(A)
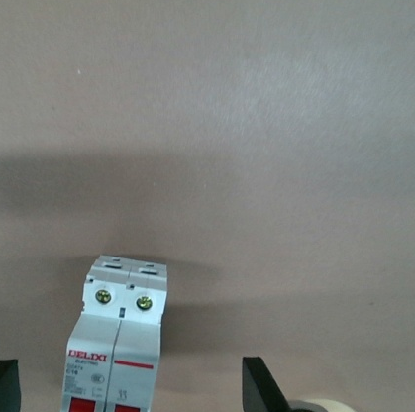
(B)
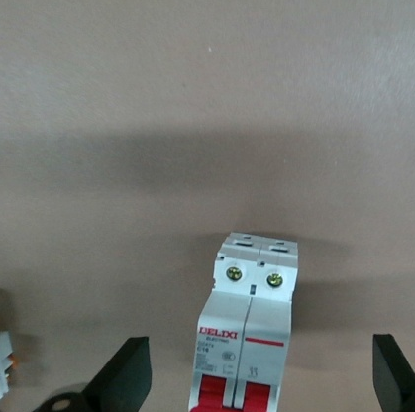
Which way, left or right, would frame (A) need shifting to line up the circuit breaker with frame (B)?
right
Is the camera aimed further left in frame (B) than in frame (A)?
yes
